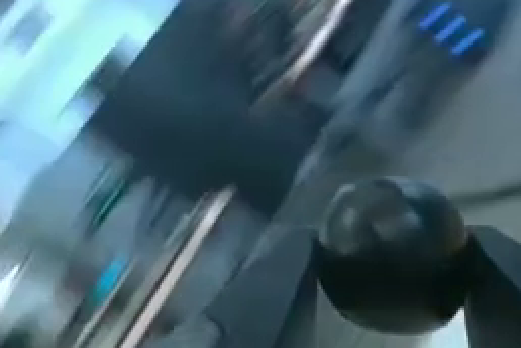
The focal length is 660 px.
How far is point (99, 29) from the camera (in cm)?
357.2
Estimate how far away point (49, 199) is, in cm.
344.4
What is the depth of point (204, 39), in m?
3.671
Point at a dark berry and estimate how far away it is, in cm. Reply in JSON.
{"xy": [390, 253], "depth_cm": 9.5}
